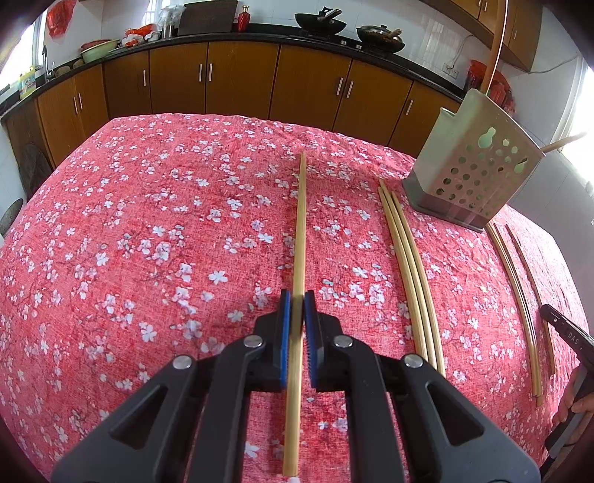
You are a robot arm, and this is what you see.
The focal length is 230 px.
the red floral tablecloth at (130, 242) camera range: 129 mm.
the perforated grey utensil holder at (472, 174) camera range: 170 mm.
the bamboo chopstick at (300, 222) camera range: 166 mm.
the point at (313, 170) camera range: 219 mm.
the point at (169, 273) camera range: 124 mm.
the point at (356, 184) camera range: 220 mm.
